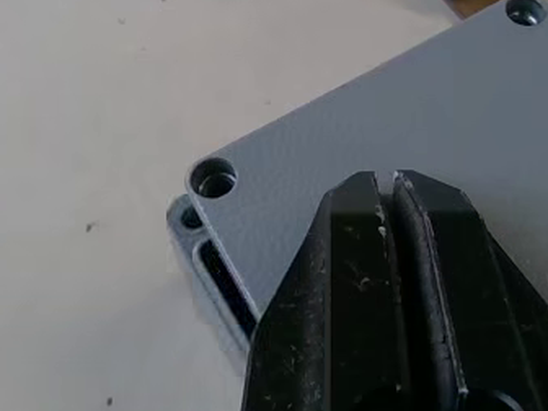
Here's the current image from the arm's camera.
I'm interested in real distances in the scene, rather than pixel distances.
How far is point column 310, row 185 away from point column 181, row 190? Answer: Best guess: 6.7 centimetres.
Order point column 310, row 185 and point column 181, row 190 by distance to the camera: which is closest? Answer: Pretty sure it's point column 310, row 185.
How far back from the lens is point column 230, row 39? Answer: I'd estimate 19.1 centimetres.
Quick one: depth of point column 371, row 28? Answer: Its depth is about 19.9 centimetres.
How far is point column 371, row 28 located from point column 362, row 225? Answer: 13.6 centimetres or so.
Looking at this photo, what's the depth of point column 219, row 131? Answer: Estimated at 17.9 centimetres.
Estimate the distance from the camera to point column 362, row 225. Answer: Approximately 7.7 centimetres.
